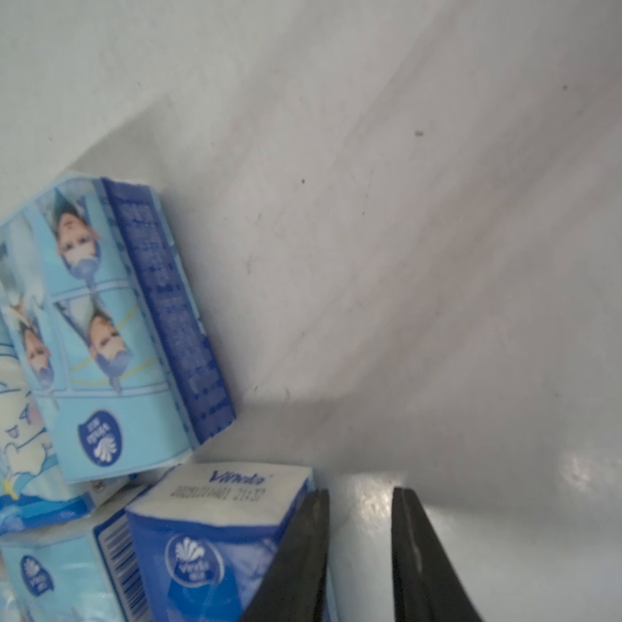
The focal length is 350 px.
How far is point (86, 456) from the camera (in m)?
0.10
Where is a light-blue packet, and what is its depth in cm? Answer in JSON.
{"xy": [84, 268], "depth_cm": 8.8}
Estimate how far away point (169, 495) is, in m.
0.10
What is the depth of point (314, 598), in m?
0.06
